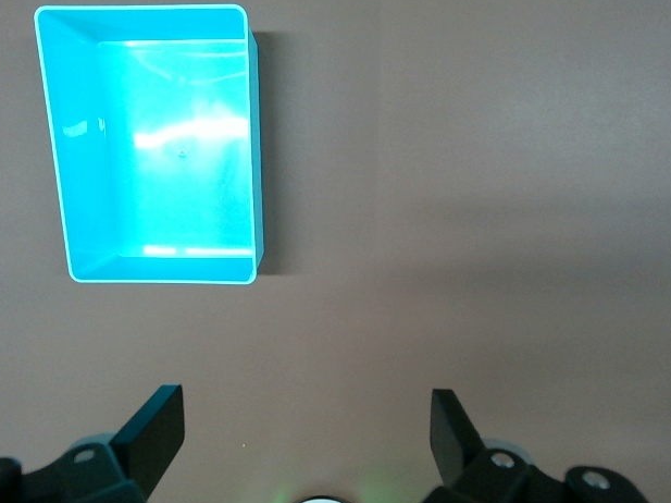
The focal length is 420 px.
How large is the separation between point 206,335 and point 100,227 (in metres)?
0.22

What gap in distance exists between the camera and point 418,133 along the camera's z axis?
1.902ft

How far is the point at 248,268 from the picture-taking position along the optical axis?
57.4cm

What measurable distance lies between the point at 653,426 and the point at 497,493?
2.514ft

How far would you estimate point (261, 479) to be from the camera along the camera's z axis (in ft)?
2.28

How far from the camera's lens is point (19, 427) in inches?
27.01

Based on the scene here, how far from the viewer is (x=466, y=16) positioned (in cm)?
54.9

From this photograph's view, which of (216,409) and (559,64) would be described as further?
(216,409)

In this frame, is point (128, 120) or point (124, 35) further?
point (128, 120)

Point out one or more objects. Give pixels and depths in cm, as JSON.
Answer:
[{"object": "cyan bin", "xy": [83, 150], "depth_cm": 54.7}]

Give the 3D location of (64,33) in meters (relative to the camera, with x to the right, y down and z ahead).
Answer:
(-0.332, -0.267, 0.511)

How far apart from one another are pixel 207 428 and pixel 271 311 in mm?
229

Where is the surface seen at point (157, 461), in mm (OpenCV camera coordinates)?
(-55, 65, 129)

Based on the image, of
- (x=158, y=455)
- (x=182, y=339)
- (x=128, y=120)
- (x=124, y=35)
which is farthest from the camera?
(x=182, y=339)

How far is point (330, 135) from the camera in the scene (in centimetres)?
58.3

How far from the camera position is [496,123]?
575 mm

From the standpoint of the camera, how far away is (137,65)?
0.57 metres

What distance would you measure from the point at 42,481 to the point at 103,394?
0.67 metres
